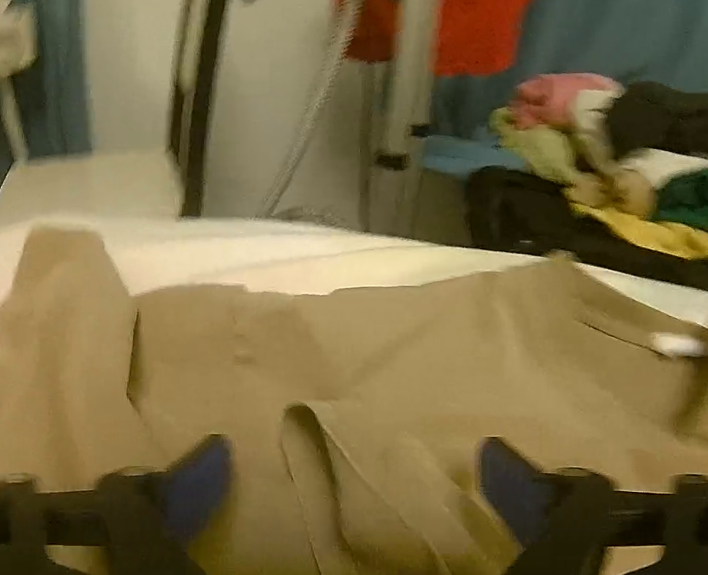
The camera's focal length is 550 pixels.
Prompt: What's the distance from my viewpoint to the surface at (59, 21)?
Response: 1.2m.

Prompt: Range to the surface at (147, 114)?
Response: 1.4m.

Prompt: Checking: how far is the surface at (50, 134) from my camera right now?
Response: 1.4m.

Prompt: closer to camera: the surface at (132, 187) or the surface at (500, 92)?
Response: The surface at (132, 187).

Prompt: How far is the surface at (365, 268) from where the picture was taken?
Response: 0.4m.

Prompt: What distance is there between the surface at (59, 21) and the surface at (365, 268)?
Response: 1.4m.

